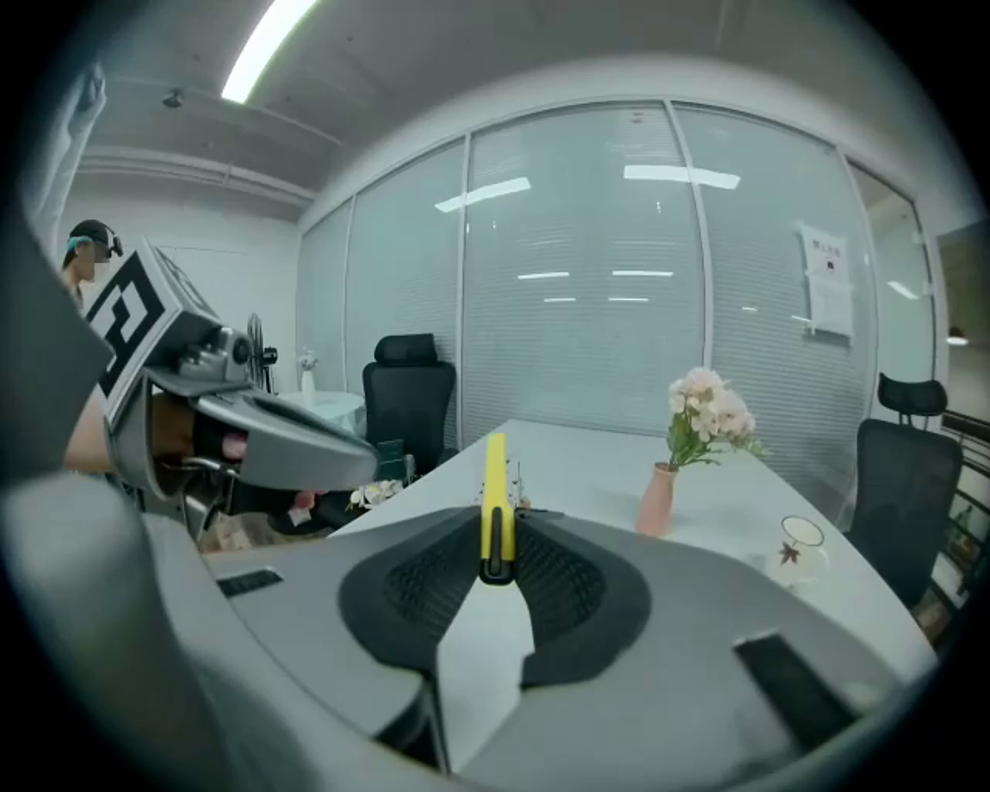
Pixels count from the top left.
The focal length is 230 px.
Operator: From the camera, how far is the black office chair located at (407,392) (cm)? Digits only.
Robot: 119.8
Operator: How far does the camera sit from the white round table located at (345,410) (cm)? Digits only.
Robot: 119.1
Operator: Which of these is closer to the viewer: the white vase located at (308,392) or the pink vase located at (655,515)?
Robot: pink vase
